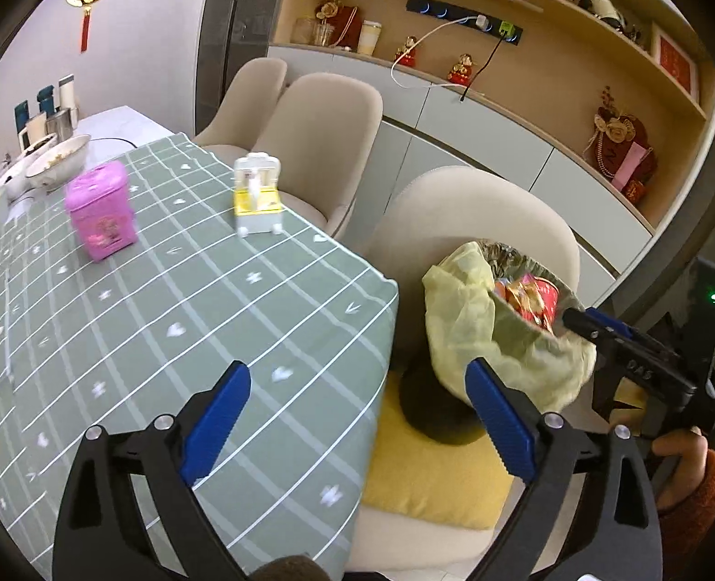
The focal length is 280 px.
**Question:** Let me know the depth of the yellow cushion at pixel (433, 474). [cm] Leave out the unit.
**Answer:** 37.9

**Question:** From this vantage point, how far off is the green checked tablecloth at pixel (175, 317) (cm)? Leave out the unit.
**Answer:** 22.7

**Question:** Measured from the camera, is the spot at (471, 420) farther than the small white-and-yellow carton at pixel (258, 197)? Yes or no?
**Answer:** yes

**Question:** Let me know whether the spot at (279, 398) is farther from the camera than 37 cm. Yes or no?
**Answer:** no

